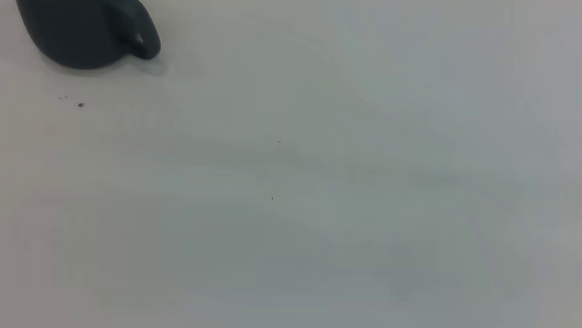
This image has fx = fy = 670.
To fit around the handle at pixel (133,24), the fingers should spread three centimetres.
